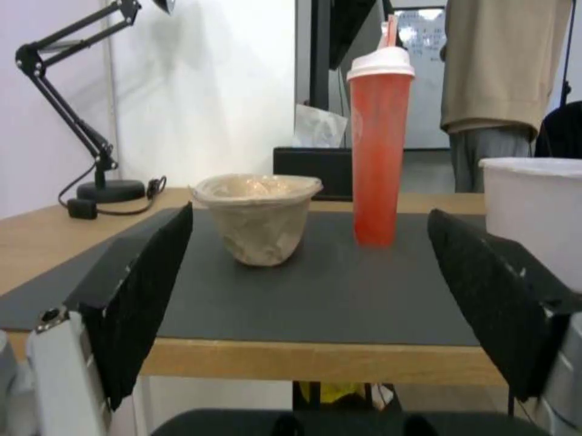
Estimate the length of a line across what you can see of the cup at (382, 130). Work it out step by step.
True size ≈ 7.0 cm
Endpoints: (351, 126), (405, 133)
Apparent size = √((405 − 351)² + (133 − 126)²) = 54 px
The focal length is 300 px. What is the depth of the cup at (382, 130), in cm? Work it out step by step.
Distance = focal length × true size / apparent size = 300 × 7.0 / 54 = 38.9 cm
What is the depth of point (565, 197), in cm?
27.1
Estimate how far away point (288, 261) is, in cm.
36.2
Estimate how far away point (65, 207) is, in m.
0.609
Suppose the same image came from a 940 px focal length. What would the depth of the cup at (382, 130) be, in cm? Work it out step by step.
Distance = focal length × true size / apparent size = 940 × 7.0 / 54 = 121.9 cm
